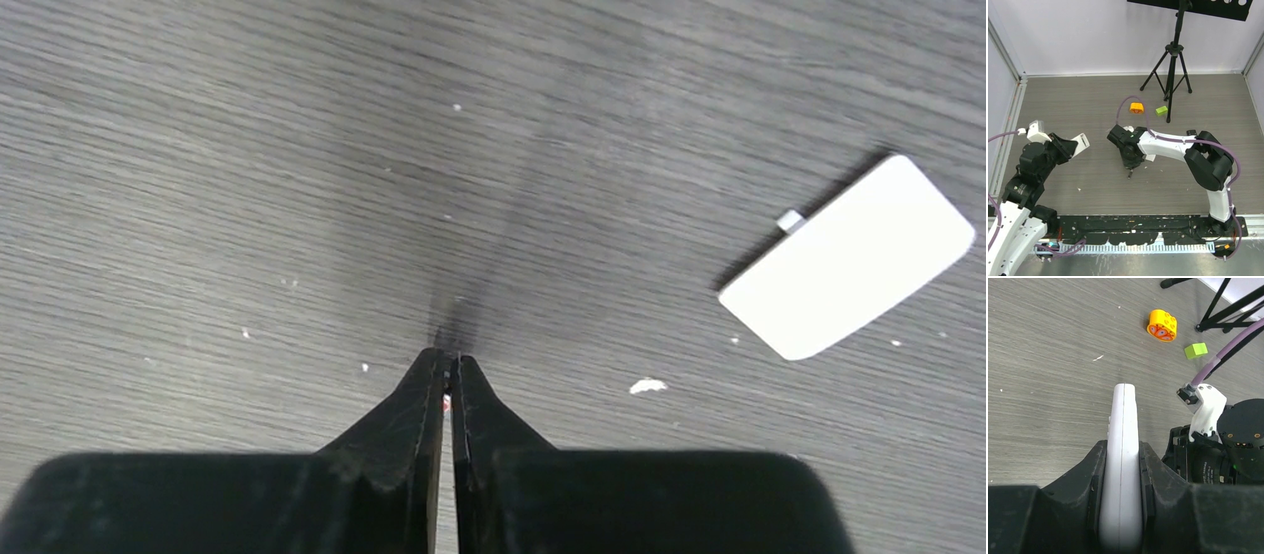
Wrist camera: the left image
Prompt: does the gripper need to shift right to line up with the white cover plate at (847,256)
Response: yes

